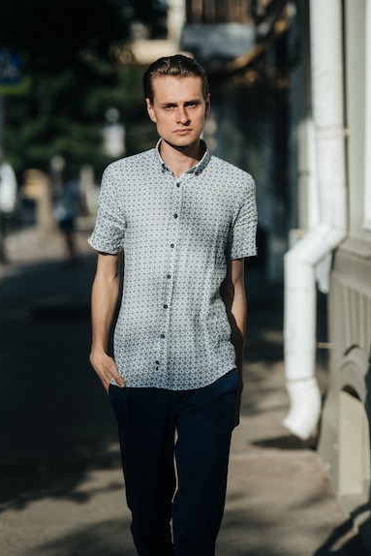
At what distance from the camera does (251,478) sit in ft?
20.3

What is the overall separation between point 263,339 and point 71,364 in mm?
2141

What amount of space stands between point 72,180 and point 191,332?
18984 millimetres

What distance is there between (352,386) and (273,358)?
181 inches

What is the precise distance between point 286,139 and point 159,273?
13.6 metres

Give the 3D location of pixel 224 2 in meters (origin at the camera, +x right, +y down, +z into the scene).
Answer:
(0.69, -4.90, 20.82)

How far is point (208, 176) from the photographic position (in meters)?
3.55

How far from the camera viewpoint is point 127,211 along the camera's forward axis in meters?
3.54

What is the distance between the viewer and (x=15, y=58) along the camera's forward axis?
17.2m

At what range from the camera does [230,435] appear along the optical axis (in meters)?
3.59

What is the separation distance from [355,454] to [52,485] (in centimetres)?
158

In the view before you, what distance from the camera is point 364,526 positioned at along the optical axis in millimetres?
5005

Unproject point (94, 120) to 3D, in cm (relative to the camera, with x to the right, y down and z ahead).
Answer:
(-245, -424, 3153)

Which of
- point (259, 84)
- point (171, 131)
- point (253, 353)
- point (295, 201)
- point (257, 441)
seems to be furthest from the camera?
point (259, 84)

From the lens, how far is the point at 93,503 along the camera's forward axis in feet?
18.8

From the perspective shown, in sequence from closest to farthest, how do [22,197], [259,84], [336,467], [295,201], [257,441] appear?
1. [336,467]
2. [257,441]
3. [295,201]
4. [259,84]
5. [22,197]

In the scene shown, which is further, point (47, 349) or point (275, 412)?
point (47, 349)

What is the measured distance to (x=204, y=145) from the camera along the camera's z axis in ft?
12.0

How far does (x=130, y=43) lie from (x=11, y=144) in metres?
15.3

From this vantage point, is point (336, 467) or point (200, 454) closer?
point (200, 454)

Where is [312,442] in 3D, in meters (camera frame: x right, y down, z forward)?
(0.72, 0.93, 6.66)

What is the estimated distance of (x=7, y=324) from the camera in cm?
1289

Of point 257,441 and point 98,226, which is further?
point 257,441
